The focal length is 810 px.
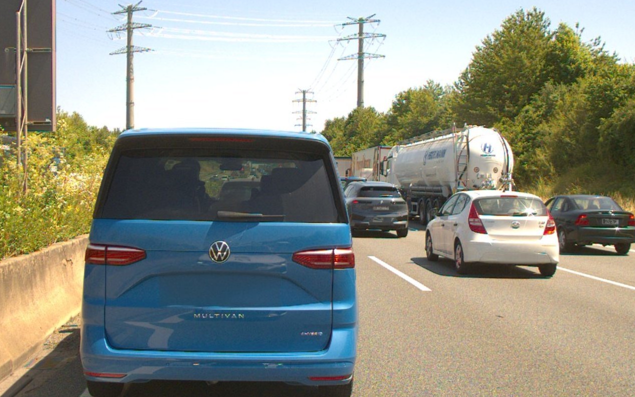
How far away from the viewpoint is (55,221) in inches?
360

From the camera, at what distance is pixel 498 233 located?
14266 mm

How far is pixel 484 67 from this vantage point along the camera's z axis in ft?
244

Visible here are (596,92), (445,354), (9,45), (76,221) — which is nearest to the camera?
(445,354)

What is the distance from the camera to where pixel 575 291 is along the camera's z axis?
12.4 m

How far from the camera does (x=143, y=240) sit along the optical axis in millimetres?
4916

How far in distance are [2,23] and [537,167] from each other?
50582 millimetres

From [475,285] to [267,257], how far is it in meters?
8.55

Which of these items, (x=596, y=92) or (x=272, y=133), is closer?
(x=272, y=133)

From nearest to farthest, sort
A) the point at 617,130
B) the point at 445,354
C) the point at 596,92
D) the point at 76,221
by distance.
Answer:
the point at 445,354 < the point at 76,221 < the point at 617,130 < the point at 596,92

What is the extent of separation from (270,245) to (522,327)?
4947 mm

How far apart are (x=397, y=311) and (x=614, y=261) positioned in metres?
9.80

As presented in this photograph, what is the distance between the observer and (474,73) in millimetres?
76141

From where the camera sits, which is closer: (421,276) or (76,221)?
(76,221)

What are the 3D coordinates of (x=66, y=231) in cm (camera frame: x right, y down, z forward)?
(-298, 37, 943)

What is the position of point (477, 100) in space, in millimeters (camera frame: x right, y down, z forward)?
(13672, -8040, 70068)

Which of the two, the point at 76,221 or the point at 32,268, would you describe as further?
the point at 76,221

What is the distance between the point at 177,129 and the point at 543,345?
4511 mm

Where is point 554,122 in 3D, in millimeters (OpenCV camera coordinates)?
(16464, -5040, 57480)

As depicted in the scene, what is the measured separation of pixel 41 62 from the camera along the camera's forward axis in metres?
10.6

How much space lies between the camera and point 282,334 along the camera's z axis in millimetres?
4979

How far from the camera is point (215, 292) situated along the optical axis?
4944 millimetres

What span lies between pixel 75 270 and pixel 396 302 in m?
4.22
